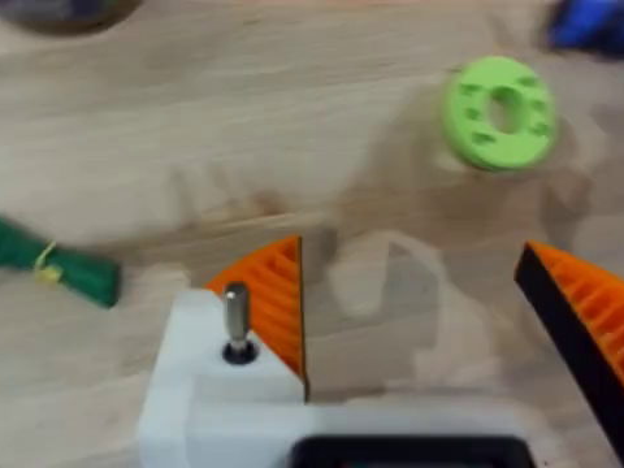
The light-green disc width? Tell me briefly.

Approximately 9.1 centimetres.

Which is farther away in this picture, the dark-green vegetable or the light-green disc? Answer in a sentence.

It's the light-green disc.

